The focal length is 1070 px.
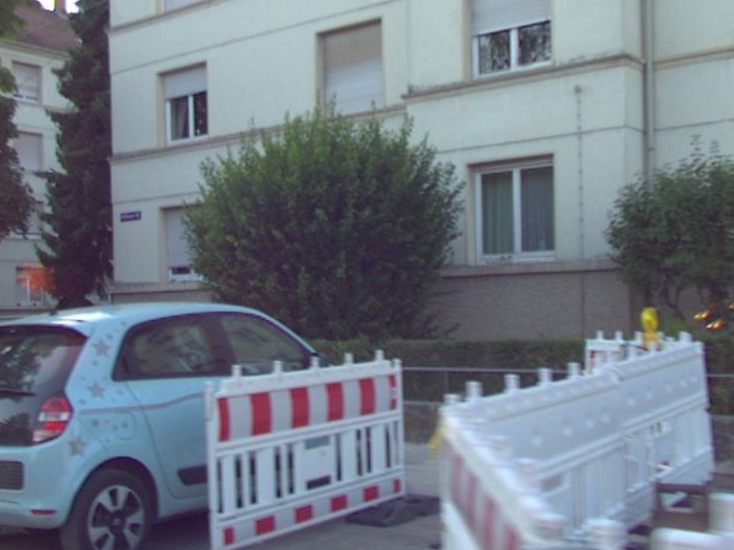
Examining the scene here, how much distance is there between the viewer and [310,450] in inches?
268

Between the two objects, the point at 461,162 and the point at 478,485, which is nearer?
the point at 478,485

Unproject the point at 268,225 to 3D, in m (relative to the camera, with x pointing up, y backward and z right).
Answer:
(0.70, -15.62, -1.46)

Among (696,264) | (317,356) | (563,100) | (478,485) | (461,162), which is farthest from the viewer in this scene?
(461,162)

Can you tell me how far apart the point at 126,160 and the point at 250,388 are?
1953 centimetres

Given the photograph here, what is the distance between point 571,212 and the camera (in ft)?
56.3

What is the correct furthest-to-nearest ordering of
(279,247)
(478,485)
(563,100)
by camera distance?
(563,100) > (279,247) > (478,485)

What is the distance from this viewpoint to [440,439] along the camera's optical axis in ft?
13.5

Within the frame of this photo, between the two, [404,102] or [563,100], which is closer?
[563,100]

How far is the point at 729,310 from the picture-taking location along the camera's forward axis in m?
14.3

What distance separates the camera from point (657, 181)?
670 inches

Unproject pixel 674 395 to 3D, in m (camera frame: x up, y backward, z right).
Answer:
(-0.92, -8.51, 2.38)

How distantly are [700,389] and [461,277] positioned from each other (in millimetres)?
10741

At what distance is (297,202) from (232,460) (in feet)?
30.8

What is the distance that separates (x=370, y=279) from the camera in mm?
15635

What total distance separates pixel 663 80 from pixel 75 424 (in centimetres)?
1323

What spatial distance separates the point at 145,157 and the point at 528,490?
1775 centimetres

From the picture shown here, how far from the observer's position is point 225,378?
702 centimetres

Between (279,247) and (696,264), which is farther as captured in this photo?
(279,247)

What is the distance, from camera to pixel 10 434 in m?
6.03

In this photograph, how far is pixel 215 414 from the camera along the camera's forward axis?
247 inches

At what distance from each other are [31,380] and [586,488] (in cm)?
447

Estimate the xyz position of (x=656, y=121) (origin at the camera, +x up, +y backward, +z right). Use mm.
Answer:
(2298, -17068, 4467)
